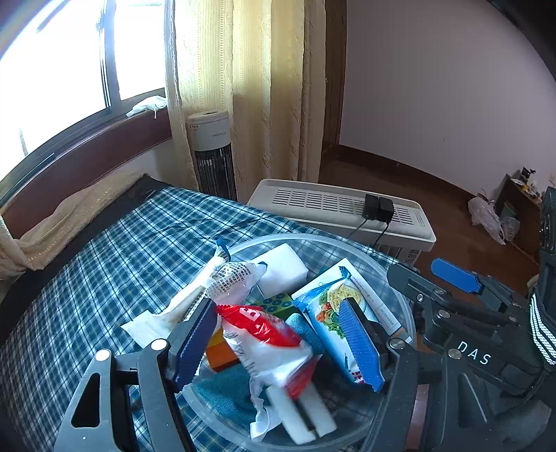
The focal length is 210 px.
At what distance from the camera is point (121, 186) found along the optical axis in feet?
1.337

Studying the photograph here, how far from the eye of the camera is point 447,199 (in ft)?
6.045

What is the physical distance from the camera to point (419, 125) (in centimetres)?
164.5

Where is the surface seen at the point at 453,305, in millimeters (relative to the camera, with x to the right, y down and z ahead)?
(99, 34, 88)

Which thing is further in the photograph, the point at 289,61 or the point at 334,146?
the point at 334,146

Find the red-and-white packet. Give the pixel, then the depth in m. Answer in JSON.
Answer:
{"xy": [268, 351], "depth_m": 0.109}

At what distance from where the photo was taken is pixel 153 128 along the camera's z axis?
464 millimetres

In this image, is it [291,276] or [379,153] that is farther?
[379,153]

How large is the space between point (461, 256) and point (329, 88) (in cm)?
184.2

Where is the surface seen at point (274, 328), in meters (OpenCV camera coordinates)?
(-0.003, 0.046, 0.113)

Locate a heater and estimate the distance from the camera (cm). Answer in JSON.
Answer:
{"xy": [348, 209], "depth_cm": 56.1}

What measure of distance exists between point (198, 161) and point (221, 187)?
11.6 centimetres

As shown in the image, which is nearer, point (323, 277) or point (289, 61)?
point (323, 277)

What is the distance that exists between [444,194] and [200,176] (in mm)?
2577

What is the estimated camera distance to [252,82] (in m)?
0.629

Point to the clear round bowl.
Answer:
(402, 306)

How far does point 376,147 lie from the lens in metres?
2.084

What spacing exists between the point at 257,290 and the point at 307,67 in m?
1.127

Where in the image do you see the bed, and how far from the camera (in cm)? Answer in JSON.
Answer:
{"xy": [114, 264], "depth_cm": 25.7}

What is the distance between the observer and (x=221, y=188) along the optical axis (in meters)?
0.627

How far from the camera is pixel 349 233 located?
0.512 metres
